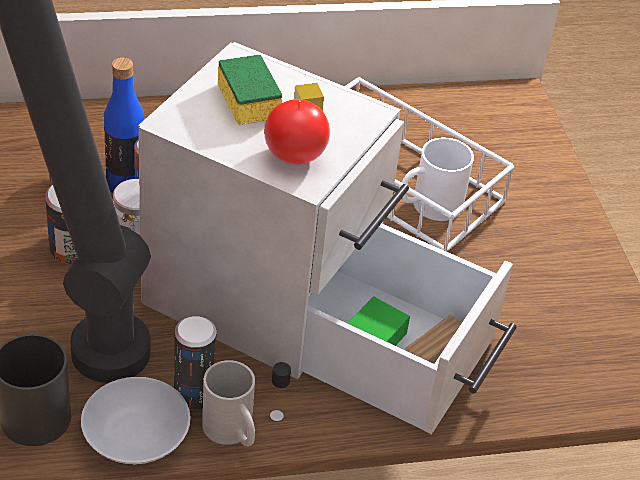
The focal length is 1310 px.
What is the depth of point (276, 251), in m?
1.664
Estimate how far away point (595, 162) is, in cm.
363.7
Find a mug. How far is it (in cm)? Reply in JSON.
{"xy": [441, 176], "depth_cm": 199.5}
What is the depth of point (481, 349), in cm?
182.3
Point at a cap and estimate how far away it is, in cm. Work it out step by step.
Pixel: (281, 375)
Opposite edges: (281, 362), (281, 387)
Apparent span = 387 - 362 = 25 px
Real span: about 3.4 cm
Distance from the camera = focal length * real span / apparent span = 1310 * 3.4 / 25 = 178.2 cm
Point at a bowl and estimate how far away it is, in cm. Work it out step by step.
Pixel: (135, 420)
Opposite edges: (81, 420), (189, 420)
Apparent span = 189 - 81 = 108 px
Real span: about 13.8 cm
Distance from the camera = focal length * real span / apparent span = 1310 * 13.8 / 108 = 167.4 cm
